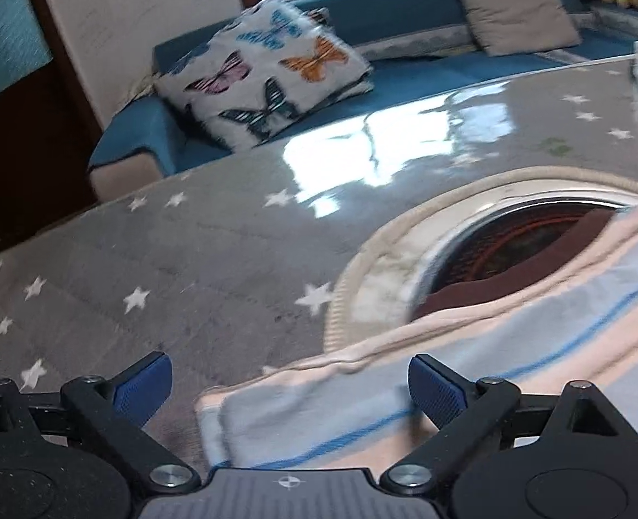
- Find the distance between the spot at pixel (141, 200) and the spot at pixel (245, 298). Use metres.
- The spot at pixel (141, 200) and the spot at pixel (245, 298) sit about 0.215m from each other.
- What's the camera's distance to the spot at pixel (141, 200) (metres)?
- The distance between the lens and the spot at pixel (141, 200) is 0.393m.
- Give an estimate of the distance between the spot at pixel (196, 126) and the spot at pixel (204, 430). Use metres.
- The distance from the spot at pixel (196, 126) to the spot at pixel (204, 430) is 1.280m.
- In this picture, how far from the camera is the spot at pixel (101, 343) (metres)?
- Looking through the camera, the spot at pixel (101, 343) is about 0.247m away.
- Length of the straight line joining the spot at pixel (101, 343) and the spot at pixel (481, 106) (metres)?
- The spot at pixel (481, 106) lies at a distance from the spot at pixel (101, 343) of about 0.422m.
